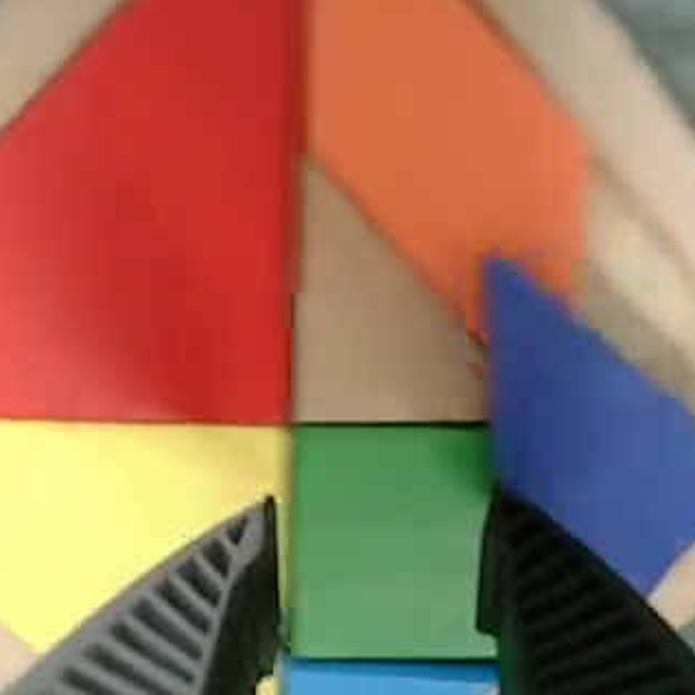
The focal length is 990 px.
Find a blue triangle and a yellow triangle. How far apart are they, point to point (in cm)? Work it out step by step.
Blue triangle: at (597, 442), depth ≈ 11.6 cm
Yellow triangle: at (38, 519), depth ≈ 12.3 cm
Gap across the image ≈ 6.8 cm
Depth gap = 12.3 − 11.6 = 0.7 cm
Total distance = √(gap across the image² + depth gap²) = √(6.8² + 0.7²) = 6.8 cm
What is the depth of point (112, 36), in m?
0.10
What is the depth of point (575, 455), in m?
0.12
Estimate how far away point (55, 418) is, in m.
0.12
